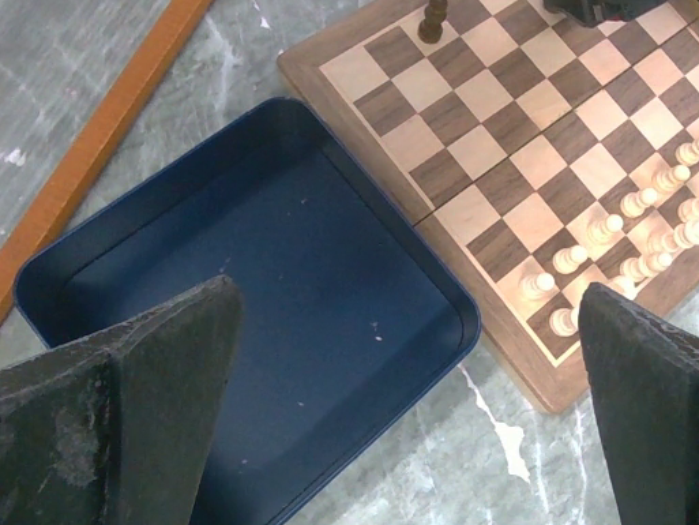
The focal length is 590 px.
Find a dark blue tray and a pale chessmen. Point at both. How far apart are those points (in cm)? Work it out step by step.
Dark blue tray: pixel (266, 212), depth ~ 37.8 cm
Pale chessmen: pixel (639, 201), depth ~ 39.0 cm
Difference across the image ~ 24.4 cm
Depth difference = 39.0 - 37.8 = 1.2 cm
Distance = sqrt(difference across the image**2 + depth difference**2) = sqrt(24.4**2 + 1.2**2) = 24.4 cm
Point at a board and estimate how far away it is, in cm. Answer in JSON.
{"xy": [511, 123], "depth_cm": 39.8}
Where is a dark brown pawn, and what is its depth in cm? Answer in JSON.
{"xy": [439, 3], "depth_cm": 37.1}
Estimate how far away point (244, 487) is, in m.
0.34
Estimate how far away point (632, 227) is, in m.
0.39
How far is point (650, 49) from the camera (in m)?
0.43
